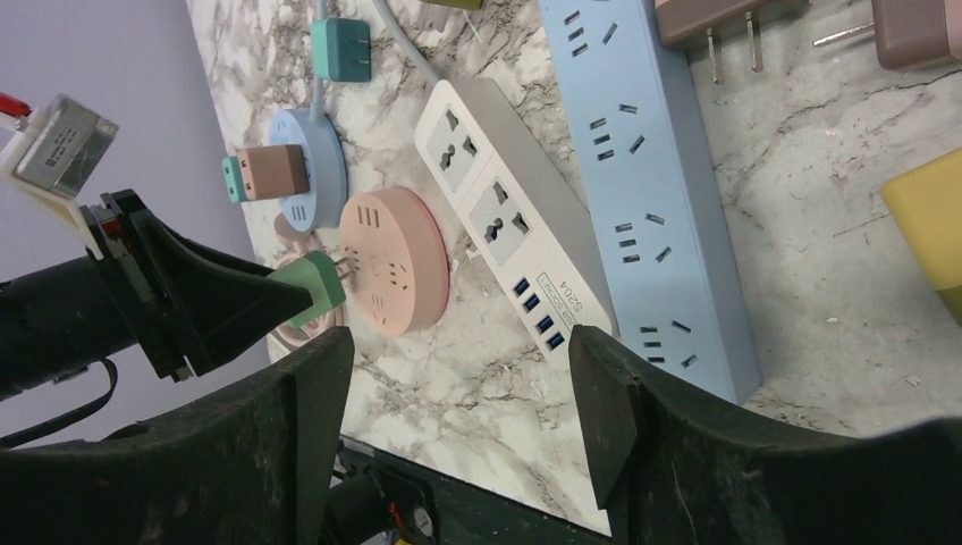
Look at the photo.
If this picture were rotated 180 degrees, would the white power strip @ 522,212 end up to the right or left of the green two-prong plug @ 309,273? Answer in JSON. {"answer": "left"}
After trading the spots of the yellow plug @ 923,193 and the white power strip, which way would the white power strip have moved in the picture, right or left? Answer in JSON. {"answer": "right"}
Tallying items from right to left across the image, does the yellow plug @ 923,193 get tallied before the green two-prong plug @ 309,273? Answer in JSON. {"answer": "yes"}
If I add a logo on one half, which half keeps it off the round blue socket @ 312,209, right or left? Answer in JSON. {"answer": "right"}
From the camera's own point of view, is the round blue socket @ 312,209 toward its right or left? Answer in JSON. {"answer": "left"}
